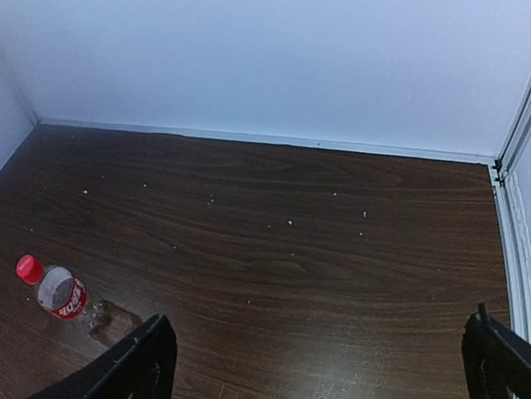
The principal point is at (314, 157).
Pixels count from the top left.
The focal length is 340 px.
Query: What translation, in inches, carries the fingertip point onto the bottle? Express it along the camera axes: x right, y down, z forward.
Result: -12.0, 4.3, 8.4
